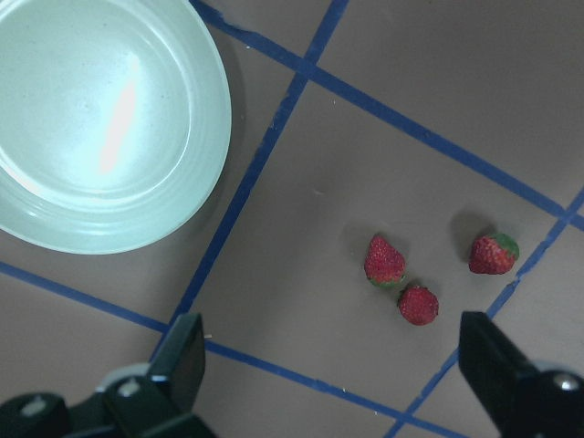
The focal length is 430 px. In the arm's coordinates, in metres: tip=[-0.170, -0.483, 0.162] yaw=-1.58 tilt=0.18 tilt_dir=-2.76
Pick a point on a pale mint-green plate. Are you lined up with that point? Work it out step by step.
Pale mint-green plate: pixel (116, 109)
Going straight down, the gripper lands at: (303, 186)
Offset right in the image ≈ -0.123 m
Offset up in the image ≈ 0.061 m
Image right, in the arm's axes = (cos(yaw), sin(yaw)) = (cos(-1.58), sin(-1.58)) = (-0.009, -1.000)
Image up, in the arm's axes = (-sin(yaw), cos(yaw)) = (1.000, -0.009)
Move = offset right * image right + offset up * image up = -0.123 * (-0.009, -1.000) + 0.061 * (1.000, -0.009) = (0.062, 0.122) m
Target = tip + move = (-0.170, -0.483) + (0.062, 0.122) = (-0.108, -0.361) m
Length of the move = sqrt(0.062^2 + 0.122^2) = 0.137 m
Lined up (within 0.02 m)? 0.137 >= 0.02, so no
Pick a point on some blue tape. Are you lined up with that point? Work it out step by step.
Blue tape: pixel (13, 271)
Going straight down, the gripper lands at: (303, 186)
Offset right in the image ≈ -0.224 m
Offset up in the image ≈ -0.060 m
Image right, in the arm's axes = (cos(yaw), sin(yaw)) = (cos(-1.58), sin(-1.58)) = (-0.009, -1.000)
Image up, in the arm's axes = (-sin(yaw), cos(yaw)) = (1.000, -0.009)
Move = offset right * image right + offset up * image up = -0.224 * (-0.009, -1.000) + (-0.060) * (1.000, -0.009) = (-0.058, 0.225) m
Target = tip + move = (-0.170, -0.483) + (-0.058, 0.225) = (-0.228, -0.258) m
Length of the move = sqrt((-0.058)^2 + 0.225^2) = 0.232 m
Lined up (within 0.02 m)? 0.232 >= 0.02, so no
